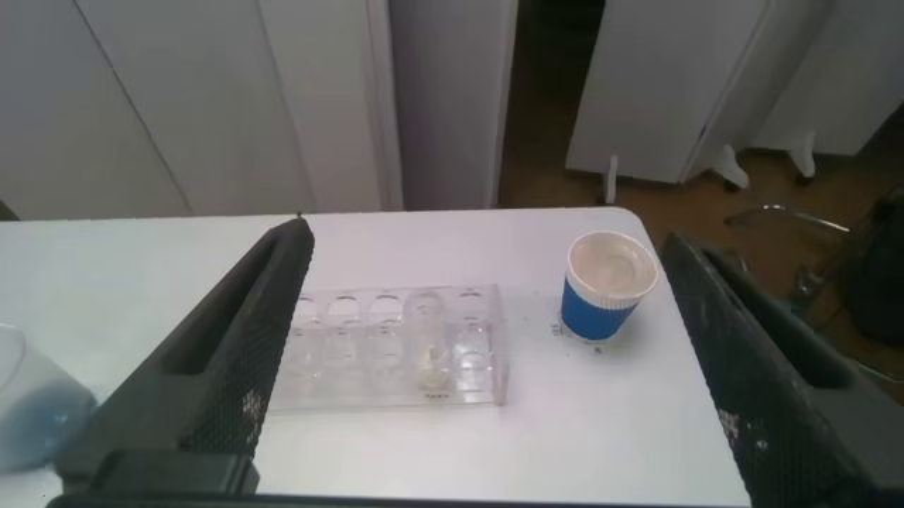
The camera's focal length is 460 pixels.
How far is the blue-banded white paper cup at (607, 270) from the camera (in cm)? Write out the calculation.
True size ~ 10.1 cm
Endpoints: (563, 324), (633, 240)
Size in the image = sqrt((633 - 563)**2 + (324 - 240)**2) = 109 px
Distance = focal length * true size / size in the image = 460 * 10.1 / 109 = 42.6 cm
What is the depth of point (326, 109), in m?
1.076
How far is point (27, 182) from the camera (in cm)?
122.0
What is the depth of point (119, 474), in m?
0.061
